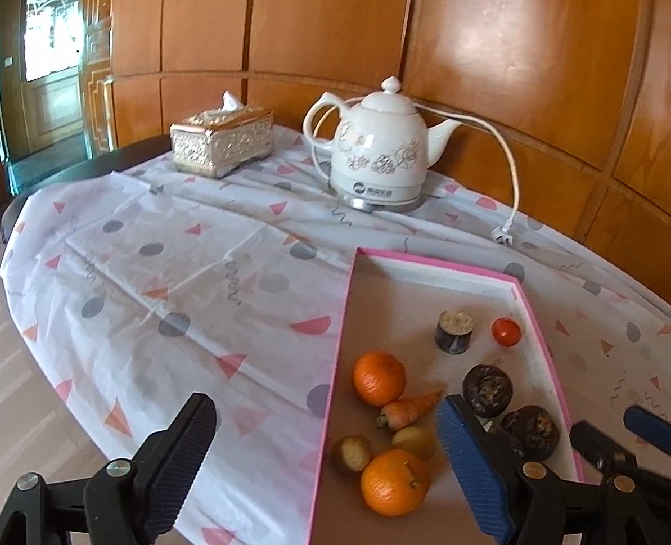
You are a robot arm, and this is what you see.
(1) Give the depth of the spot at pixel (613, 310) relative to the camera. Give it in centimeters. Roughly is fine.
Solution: 37
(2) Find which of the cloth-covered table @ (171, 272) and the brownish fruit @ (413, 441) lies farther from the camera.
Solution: cloth-covered table
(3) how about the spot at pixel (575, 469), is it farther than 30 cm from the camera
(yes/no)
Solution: no
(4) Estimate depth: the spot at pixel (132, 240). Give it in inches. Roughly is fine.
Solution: 15
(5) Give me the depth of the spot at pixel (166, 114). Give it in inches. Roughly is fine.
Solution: 36
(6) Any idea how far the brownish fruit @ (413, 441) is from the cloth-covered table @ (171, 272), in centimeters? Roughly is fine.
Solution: 29
